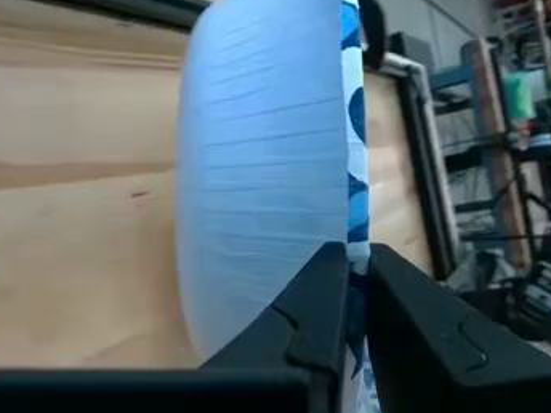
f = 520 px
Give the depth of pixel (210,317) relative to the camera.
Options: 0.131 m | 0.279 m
0.131 m
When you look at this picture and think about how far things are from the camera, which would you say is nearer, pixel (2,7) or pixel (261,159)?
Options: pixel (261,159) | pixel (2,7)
pixel (261,159)
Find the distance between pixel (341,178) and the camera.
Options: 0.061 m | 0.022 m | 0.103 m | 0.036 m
0.103 m
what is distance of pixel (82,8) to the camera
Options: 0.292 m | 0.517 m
0.292 m
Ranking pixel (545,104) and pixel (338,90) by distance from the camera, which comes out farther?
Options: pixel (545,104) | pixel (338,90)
pixel (545,104)
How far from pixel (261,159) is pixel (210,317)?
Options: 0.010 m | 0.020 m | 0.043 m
0.043 m
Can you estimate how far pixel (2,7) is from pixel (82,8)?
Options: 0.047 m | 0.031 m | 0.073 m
0.047 m
